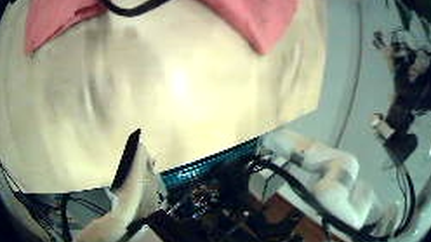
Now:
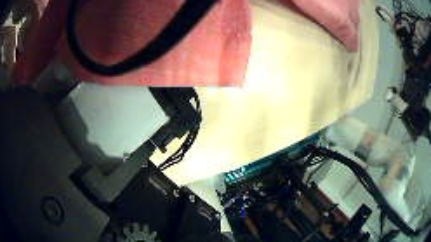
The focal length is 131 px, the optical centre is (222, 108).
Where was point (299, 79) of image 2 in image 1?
[215, 98]
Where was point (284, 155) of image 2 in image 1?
[221, 163]
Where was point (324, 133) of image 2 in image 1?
[260, 142]
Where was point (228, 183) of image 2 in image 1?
[168, 186]
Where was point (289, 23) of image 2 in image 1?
[202, 54]
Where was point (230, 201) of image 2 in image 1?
[175, 205]
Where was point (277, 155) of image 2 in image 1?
[213, 163]
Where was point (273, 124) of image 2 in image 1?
[193, 135]
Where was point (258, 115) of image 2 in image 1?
[177, 128]
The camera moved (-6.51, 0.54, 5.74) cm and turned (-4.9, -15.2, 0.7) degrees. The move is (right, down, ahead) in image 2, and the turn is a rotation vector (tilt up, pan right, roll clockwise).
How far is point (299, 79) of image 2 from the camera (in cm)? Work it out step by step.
Same point in image 1: (215, 98)
Lens distortion: too large to triangulate
Estimated depth: about 17.7 cm
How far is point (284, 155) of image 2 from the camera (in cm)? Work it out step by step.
Same point in image 1: (221, 163)
Lens distortion: too large to triangulate
Estimated depth: about 32.1 cm
